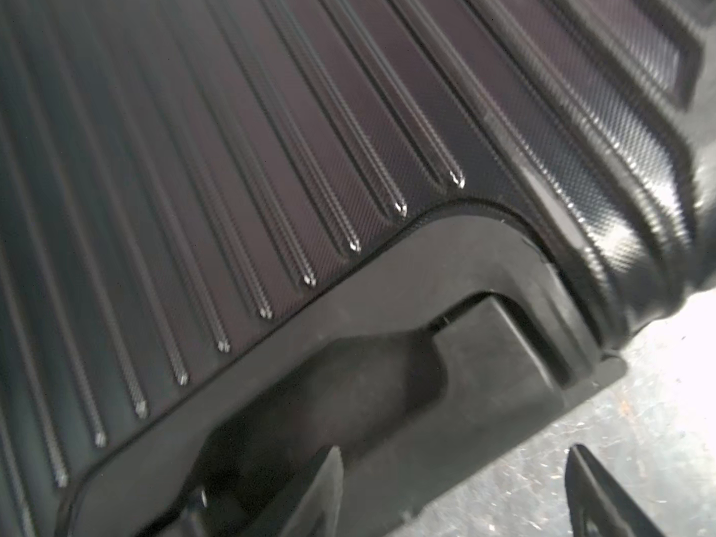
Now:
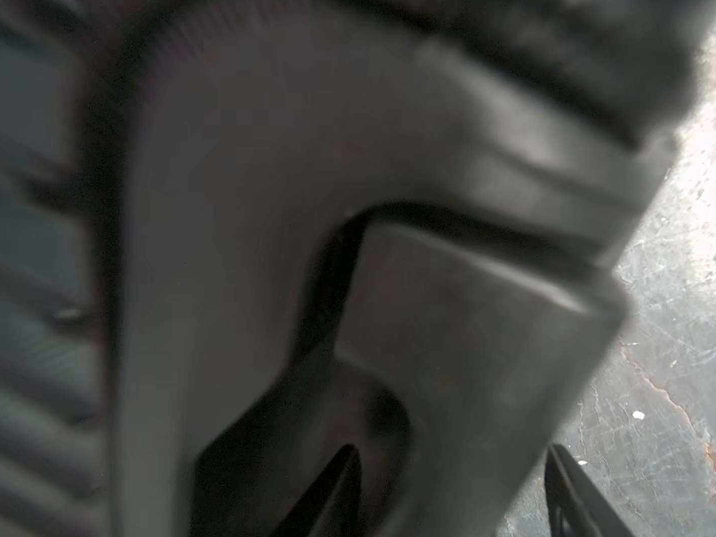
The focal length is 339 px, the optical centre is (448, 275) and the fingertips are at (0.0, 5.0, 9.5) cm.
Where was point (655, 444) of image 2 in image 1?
out of view
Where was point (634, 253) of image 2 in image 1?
[657, 411]
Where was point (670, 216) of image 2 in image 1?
[687, 382]
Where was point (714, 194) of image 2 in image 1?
out of view
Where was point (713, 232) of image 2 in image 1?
out of view
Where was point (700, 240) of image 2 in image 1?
[714, 409]
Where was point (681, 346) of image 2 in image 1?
[708, 512]
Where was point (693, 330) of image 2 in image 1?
out of view
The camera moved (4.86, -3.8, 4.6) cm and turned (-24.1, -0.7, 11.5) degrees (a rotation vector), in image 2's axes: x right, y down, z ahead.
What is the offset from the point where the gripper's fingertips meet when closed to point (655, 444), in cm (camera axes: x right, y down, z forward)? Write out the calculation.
Same point in image 1: out of view, so can't triangulate
Depth by eye ≈ 25.9 cm
Right of the camera ≈ 15.8 cm
Down from the camera ≈ 12.1 cm
Offset = (right, down, depth) - fingertips = (15.8, 12.1, 25.9) - (0.0, 5.0, 9.5) = (15.8, 7.1, 16.4) cm
Between the fingers? no
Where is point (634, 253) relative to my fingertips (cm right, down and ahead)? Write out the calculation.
Same point in image 1: (657, 411)
Lens distortion: small, but non-square pixels can throw off triangulation
Depth by eye ≈ 22.9 cm
Right of the camera = (x - centre x) · depth / focal length = (634 - 448) · 22.9 / 339 = 12.6 cm
Down from the camera = (y - centre y) · depth / focal length = (253 - 275) · 22.9 / 339 = -1.5 cm
Offset = (right, down, depth) - fingertips = (12.6, -1.5, 22.9) - (0.0, 5.0, 9.5) = (12.6, -6.5, 13.4) cm
Between the fingers? no
